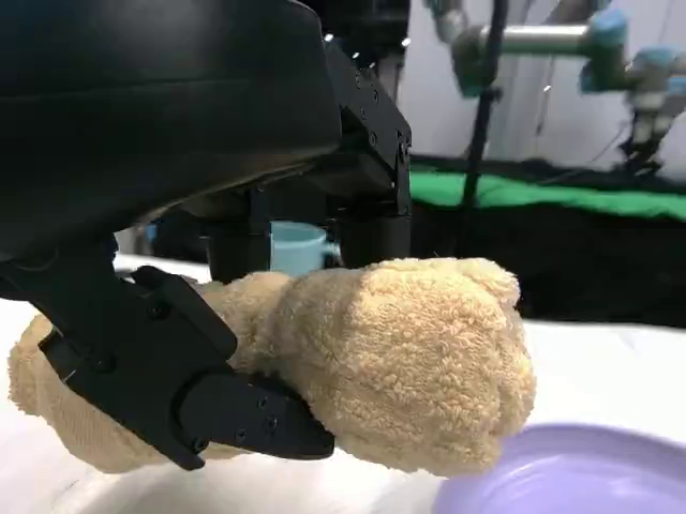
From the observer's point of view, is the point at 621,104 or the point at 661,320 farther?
the point at 621,104

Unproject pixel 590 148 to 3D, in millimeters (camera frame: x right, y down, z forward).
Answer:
(707, -326, 1227)

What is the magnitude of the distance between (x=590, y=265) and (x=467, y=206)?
223 mm

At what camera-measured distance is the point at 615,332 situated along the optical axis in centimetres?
44.0

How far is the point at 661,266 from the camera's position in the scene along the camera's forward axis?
660 millimetres

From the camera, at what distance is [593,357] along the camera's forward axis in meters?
0.384

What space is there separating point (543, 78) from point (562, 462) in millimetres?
1324

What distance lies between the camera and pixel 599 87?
3.505 feet

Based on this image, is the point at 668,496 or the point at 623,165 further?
the point at 623,165

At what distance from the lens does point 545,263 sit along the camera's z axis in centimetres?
72.2

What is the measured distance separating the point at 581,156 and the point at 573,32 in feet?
1.167

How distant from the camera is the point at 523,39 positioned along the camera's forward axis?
110.4cm

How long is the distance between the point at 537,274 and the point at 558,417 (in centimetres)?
47.9

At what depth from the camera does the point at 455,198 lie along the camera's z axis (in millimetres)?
768

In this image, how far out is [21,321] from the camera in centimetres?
39.4

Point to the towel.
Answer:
(418, 365)

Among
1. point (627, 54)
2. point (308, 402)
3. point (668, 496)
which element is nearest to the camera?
point (308, 402)

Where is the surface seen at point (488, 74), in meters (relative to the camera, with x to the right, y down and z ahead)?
(0.235, -0.313, 0.709)
